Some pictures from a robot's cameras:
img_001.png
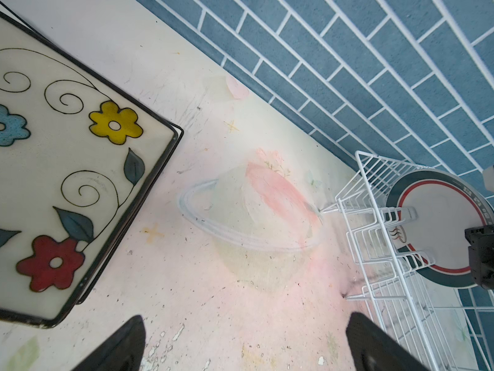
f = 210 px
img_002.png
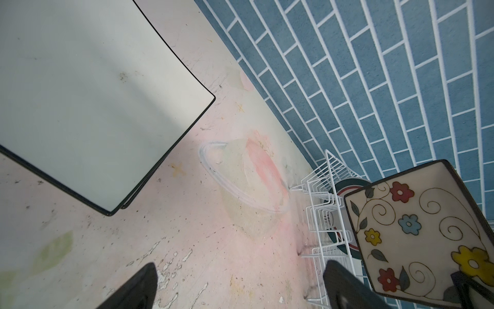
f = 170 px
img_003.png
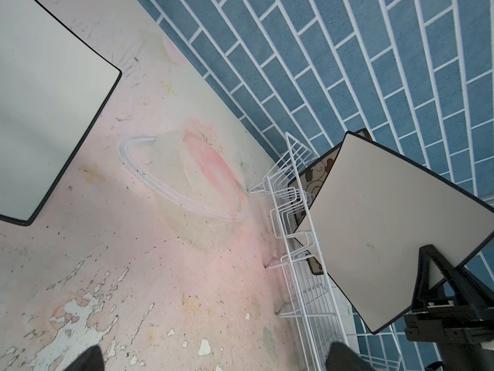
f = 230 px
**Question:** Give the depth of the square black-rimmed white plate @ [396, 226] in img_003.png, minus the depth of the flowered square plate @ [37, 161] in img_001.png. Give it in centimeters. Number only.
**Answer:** 13.4

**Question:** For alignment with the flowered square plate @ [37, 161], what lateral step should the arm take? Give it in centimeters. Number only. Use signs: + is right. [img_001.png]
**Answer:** -18.3

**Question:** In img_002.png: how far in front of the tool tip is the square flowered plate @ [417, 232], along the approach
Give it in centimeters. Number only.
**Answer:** 19.4

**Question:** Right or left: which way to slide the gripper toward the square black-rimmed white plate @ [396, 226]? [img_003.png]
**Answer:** right

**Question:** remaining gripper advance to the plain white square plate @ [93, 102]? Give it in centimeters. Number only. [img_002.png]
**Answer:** 11.3

